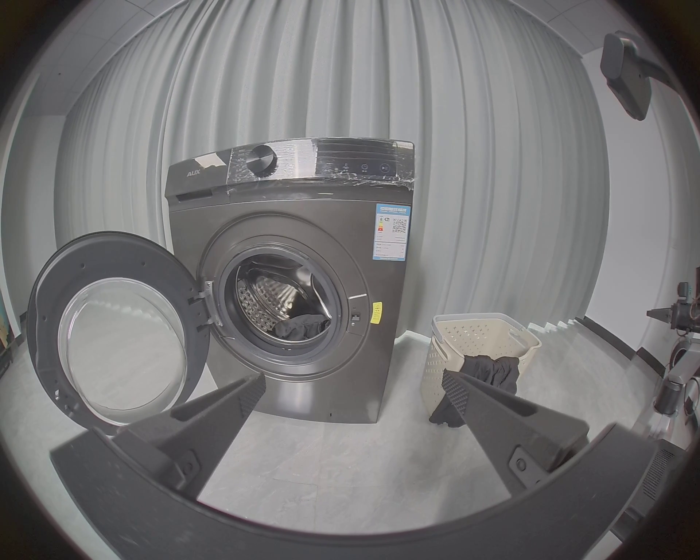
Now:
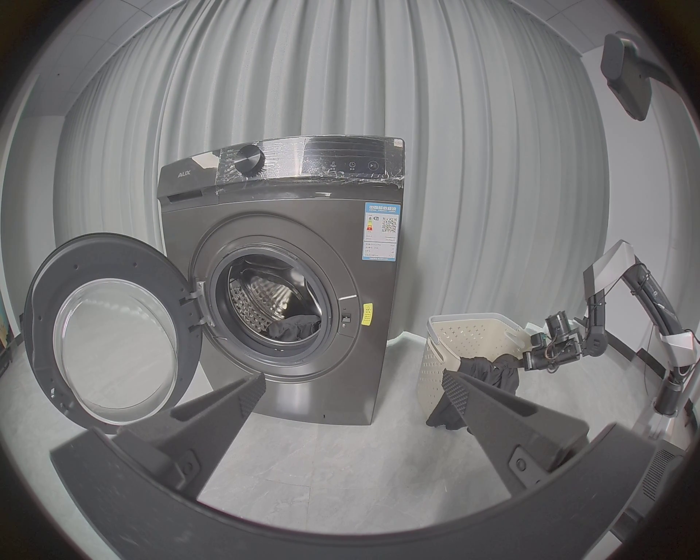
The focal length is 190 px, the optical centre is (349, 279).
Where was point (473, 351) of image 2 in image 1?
[476, 350]
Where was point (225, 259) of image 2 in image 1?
[235, 258]
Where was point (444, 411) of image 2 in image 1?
[446, 409]
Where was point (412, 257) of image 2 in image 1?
[416, 257]
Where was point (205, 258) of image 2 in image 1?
[214, 257]
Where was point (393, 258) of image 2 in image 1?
[402, 258]
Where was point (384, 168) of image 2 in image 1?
[395, 171]
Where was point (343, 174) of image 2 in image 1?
[356, 176]
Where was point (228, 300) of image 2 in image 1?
[235, 300]
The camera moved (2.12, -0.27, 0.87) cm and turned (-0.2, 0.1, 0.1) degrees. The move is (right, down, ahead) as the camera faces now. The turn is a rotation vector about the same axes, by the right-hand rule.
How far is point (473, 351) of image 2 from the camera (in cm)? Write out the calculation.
In image 1: (476, 350)
Lens distortion: too large to triangulate
Estimated depth ≈ 72.8 cm
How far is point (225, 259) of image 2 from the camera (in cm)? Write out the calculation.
In image 1: (235, 258)
Lens distortion: too large to triangulate
Estimated depth ≈ 39.3 cm
